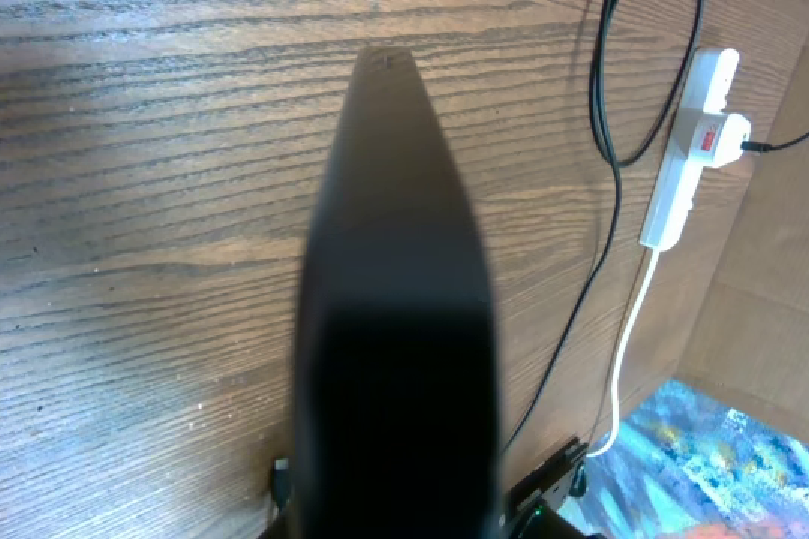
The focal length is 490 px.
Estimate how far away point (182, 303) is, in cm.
21.1
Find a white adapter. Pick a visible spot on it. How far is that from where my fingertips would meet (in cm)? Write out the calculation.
Where the fingertips would meet: at (387, 443), depth ≈ 9.5 cm
White adapter: at (709, 132), depth ≈ 45.7 cm
Ahead = object depth − fingertip depth = 45.7 − 9.5 = 36.2 cm
Right of the fingertips ≈ 30.2 cm
Down from the fingertips ≈ -16.5 cm
Straight-line distance = √(ahead² + right² + down²) = √(36.2² + 30.2² + (-16.5)²) = 49.9 cm
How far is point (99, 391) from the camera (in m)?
0.201
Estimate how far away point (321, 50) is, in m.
0.212
